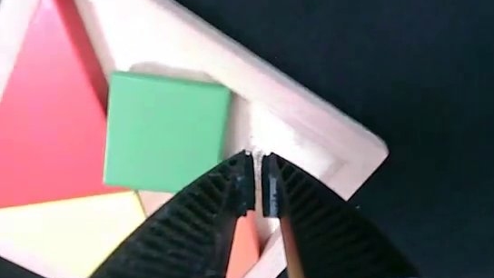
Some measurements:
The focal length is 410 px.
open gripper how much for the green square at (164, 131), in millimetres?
37
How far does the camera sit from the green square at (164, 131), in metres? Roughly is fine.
0.13
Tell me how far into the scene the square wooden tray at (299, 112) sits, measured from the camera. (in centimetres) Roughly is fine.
13
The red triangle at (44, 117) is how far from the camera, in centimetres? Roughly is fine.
14
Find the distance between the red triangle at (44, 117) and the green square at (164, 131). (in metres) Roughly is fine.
0.04
